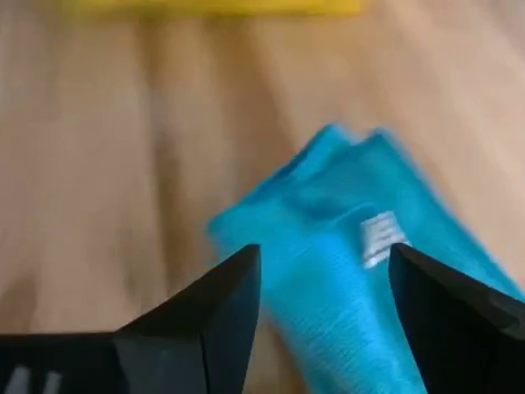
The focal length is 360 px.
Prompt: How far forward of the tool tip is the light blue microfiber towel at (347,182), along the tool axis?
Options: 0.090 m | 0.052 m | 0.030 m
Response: 0.090 m

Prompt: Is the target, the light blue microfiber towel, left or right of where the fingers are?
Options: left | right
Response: right

